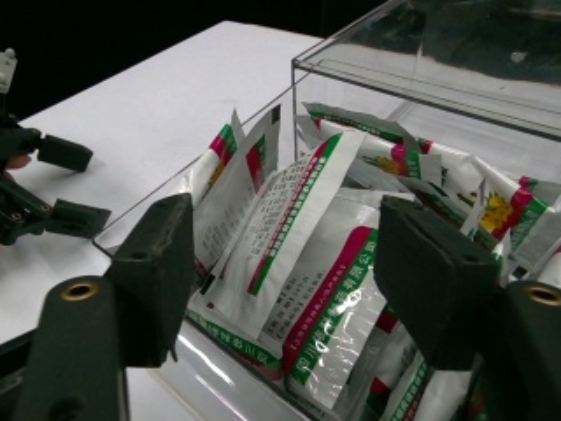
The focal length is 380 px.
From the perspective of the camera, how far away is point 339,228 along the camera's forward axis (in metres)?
0.146

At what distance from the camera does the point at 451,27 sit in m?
0.322

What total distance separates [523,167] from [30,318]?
28.4cm

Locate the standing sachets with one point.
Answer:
(304, 264)

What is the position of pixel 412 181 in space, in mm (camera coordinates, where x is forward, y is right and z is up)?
(170, 57, 13)

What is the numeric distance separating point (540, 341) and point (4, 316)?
0.276 metres

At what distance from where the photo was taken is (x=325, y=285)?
0.443ft

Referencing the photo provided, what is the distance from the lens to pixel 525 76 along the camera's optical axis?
1.026 feet

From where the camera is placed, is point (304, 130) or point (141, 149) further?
point (141, 149)

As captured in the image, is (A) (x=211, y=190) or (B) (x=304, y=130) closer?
(A) (x=211, y=190)

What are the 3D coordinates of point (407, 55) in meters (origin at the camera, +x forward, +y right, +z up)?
(0.331, 0.108, 0.132)

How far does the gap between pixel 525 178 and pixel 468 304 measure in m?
0.142

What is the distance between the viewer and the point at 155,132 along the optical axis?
368mm

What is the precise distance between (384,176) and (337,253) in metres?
0.053

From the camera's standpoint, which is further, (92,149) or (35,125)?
(35,125)

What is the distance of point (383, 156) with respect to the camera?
190 mm

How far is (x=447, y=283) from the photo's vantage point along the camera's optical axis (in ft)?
0.232

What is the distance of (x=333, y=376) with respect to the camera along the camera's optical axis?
0.113m
